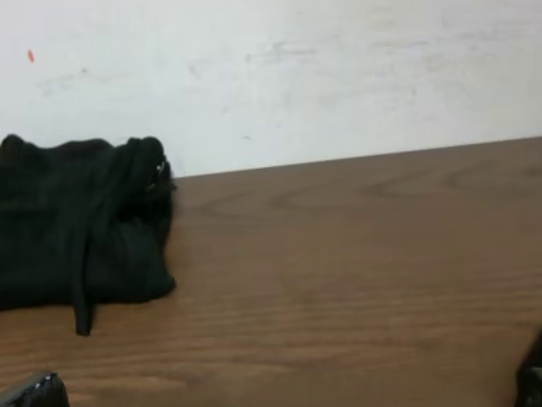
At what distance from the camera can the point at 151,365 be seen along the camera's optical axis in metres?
0.332

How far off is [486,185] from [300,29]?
0.279 metres

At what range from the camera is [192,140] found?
0.603m

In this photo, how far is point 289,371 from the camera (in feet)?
1.034

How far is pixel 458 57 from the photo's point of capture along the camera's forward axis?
1.935 feet

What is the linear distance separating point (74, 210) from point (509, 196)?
1.443 ft

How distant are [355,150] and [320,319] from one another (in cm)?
32.3

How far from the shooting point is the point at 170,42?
1.806 feet

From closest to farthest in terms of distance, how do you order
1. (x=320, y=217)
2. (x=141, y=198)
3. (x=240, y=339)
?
(x=240, y=339) < (x=141, y=198) < (x=320, y=217)

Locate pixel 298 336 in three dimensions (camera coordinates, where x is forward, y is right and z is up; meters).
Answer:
(0.344, 0.020, -0.098)

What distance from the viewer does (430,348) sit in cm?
32.3

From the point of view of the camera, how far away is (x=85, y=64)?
0.551 meters

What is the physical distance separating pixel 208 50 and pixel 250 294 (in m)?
0.307

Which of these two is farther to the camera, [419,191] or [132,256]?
[419,191]

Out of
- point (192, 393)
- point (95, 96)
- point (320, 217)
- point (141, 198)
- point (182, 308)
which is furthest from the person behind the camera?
point (95, 96)

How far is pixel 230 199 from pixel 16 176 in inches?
8.76

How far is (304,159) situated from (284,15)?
17.8 cm

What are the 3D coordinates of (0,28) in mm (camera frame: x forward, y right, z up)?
(527, -294, 190)

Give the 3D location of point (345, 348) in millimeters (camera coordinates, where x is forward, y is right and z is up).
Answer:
(330, 53, -103)

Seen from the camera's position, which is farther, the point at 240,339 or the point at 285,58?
the point at 285,58

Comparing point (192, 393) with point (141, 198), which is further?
point (141, 198)

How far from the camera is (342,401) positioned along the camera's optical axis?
28.9cm

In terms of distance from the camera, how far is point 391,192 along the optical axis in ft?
1.749
